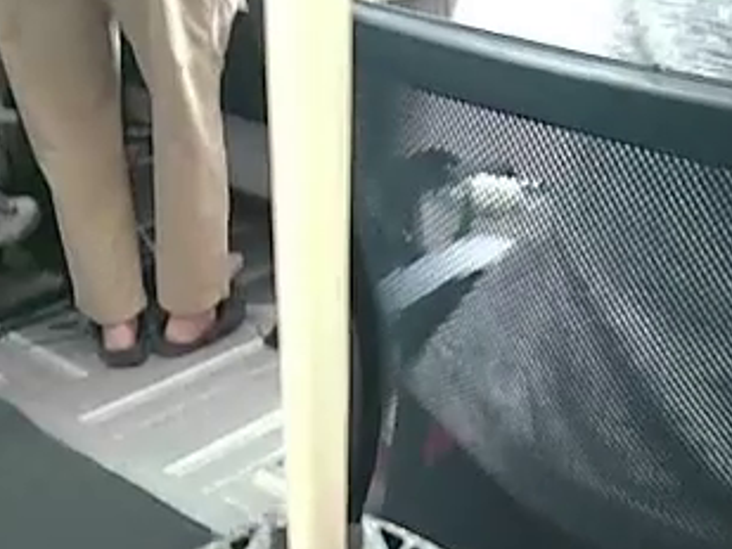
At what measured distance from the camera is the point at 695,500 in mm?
533

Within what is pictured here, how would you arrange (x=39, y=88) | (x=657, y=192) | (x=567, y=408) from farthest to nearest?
(x=39, y=88) > (x=567, y=408) > (x=657, y=192)

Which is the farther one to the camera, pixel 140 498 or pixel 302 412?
pixel 140 498

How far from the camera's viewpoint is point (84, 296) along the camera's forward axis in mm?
2004

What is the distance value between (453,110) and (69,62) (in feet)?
4.416

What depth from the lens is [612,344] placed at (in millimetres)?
529

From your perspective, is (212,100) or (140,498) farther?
(212,100)

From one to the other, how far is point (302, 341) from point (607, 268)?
42.4 cm

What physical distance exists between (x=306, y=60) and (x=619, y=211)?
0.417 meters

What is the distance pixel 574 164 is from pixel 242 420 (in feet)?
4.735

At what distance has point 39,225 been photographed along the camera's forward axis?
2.309m

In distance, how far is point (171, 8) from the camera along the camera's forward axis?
1.699m

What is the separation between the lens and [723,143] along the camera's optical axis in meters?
0.453

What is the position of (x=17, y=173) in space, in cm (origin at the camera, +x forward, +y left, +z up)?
(222.8, 70.7, 20.2)

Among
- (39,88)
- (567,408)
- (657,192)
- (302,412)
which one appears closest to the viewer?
(302,412)

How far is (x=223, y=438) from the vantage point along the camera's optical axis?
5.997 ft

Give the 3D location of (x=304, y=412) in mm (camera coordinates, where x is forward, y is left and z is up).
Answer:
(114, 7, -15)

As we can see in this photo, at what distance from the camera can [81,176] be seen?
1.869 m

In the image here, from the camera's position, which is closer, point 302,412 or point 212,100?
point 302,412

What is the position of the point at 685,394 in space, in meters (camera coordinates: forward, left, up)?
(0.511, -0.154, -0.057)

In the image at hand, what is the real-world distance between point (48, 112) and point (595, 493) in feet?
4.713

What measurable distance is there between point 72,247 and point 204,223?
0.792 feet

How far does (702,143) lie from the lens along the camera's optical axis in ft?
1.503
